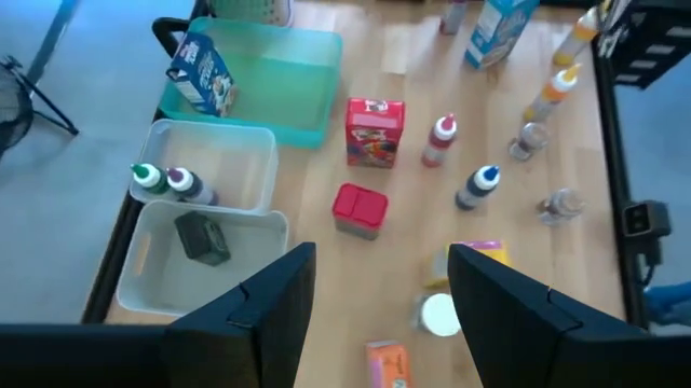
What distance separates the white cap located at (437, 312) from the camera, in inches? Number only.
14.9
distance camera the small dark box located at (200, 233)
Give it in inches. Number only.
17.2
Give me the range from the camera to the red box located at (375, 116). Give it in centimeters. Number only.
44.0
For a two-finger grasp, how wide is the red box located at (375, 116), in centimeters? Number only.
7.2
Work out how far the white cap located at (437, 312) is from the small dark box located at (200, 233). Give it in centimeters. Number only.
30.0
